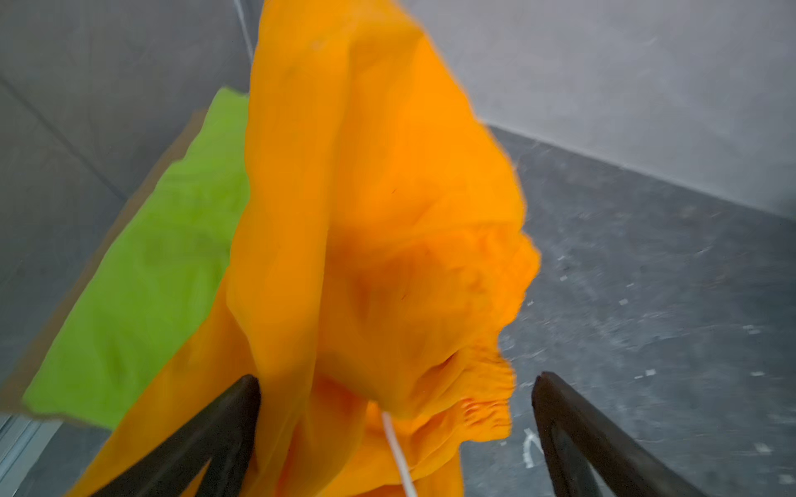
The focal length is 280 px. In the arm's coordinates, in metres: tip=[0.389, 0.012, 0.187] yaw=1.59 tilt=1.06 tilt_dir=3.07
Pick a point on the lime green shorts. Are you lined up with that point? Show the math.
Lime green shorts: at (142, 280)
Spot straight below the gripper: (361, 420)
Error right in the picture ≈ -0.150 m
Error up in the picture ≈ 0.069 m
Picture right, in the arm's axes = (cos(yaw), sin(yaw)) = (cos(1.59), sin(1.59)) = (-0.019, 1.000)
Picture up, in the arm's axes = (-sin(yaw), cos(yaw)) = (-1.000, -0.019)
Move = error right × picture right + error up × picture up = -0.150 × (-0.019, 1.000) + 0.069 × (-1.000, -0.019) = (-0.066, -0.151) m
Target = tip + move = (0.389, 0.012) + (-0.066, -0.151) = (0.323, -0.139) m
Length of the move = √((-0.066)² + (-0.151)²) = 0.165 m
Lined up (within 0.02 m)? 0.165 ≥ 0.02, so no
